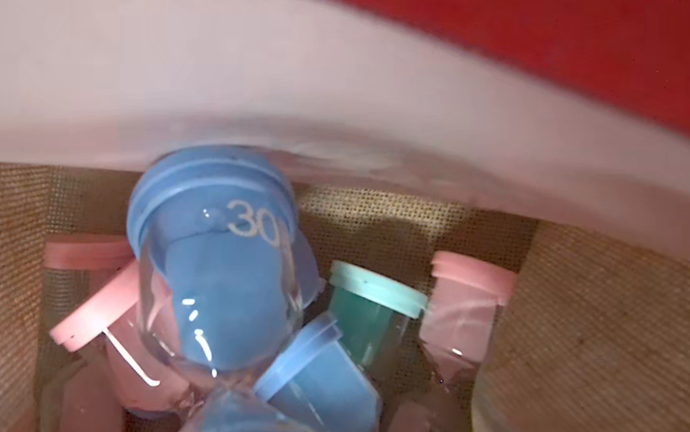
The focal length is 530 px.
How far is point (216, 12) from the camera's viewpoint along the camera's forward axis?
0.151 feet

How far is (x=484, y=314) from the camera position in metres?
0.216

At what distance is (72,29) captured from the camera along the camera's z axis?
46mm

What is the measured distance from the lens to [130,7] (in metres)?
0.045

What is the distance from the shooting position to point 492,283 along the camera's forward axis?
0.704 ft

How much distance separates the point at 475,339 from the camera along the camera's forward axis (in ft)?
0.716
